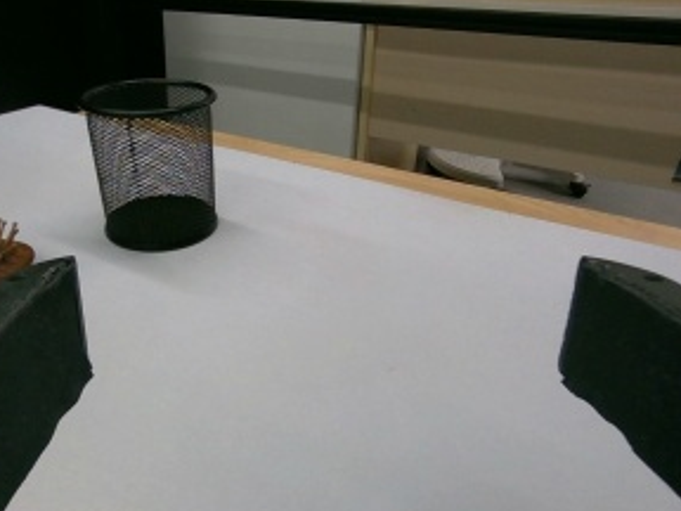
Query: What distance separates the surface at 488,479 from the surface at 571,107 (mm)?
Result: 1327 mm
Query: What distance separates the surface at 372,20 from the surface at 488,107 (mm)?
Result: 460 mm
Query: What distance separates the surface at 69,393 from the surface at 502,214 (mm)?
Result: 391 mm
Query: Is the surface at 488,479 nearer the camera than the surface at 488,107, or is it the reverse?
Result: the surface at 488,479
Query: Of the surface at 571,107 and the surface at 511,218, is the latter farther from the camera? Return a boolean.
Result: false
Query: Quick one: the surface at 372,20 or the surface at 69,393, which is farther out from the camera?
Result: the surface at 372,20
